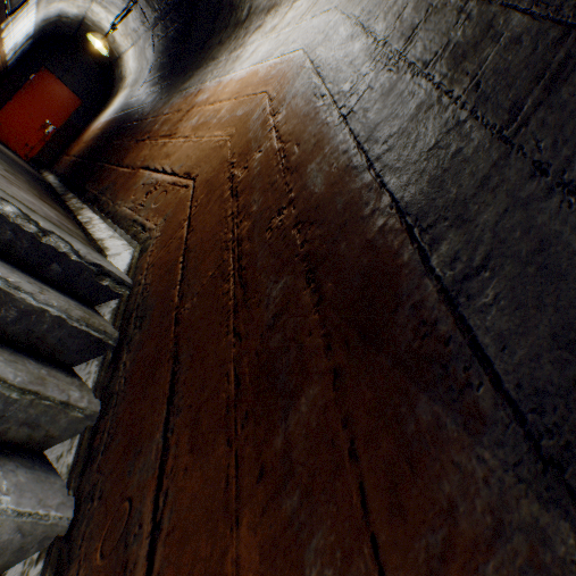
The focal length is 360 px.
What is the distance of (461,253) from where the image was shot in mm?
740

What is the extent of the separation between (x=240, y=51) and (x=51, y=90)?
8585mm

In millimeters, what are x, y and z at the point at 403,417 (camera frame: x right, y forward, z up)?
(199, 633, -224)

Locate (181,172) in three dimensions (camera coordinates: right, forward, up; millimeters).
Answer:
(-641, 2159, 693)

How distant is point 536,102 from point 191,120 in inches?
95.0

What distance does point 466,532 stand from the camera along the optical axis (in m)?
0.50

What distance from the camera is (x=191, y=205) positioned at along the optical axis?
5.81 ft

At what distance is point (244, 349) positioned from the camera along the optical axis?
97 cm

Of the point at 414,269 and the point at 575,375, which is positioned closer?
the point at 575,375

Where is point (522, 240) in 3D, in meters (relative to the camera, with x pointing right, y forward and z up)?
(0.43, 0.68, 0.09)

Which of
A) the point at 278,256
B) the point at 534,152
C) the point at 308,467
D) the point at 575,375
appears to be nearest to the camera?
the point at 575,375

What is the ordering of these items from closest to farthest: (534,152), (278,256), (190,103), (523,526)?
(523,526)
(534,152)
(278,256)
(190,103)

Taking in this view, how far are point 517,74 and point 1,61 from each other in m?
9.01

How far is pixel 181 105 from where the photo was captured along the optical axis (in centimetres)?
325

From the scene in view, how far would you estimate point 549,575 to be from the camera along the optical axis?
437 millimetres

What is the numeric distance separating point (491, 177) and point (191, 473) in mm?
948

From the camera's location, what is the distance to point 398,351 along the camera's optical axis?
2.32 ft

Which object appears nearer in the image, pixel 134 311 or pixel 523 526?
pixel 523 526

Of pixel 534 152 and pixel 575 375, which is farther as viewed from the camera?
pixel 534 152

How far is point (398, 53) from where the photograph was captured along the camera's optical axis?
1.36 metres

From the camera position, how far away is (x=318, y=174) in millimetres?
1227

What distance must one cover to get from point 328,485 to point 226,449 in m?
0.28

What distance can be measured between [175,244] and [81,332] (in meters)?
0.53
